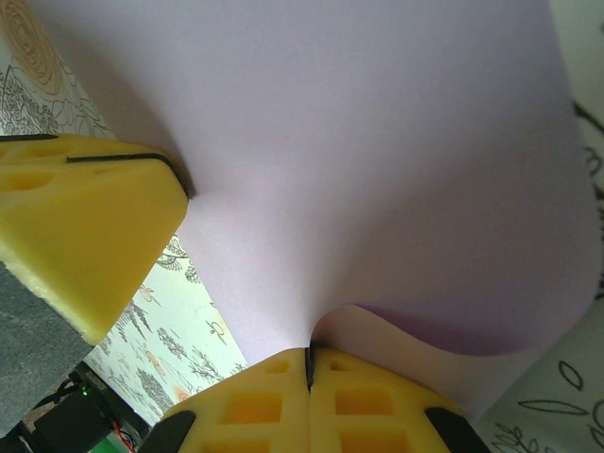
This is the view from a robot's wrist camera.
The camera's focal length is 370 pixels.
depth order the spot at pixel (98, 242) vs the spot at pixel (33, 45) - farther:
The spot at pixel (33, 45)
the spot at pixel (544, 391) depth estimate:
5.7 centimeters
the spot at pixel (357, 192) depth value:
6.2 centimeters
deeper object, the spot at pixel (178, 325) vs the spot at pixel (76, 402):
The spot at pixel (76, 402)
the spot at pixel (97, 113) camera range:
10.9 centimeters
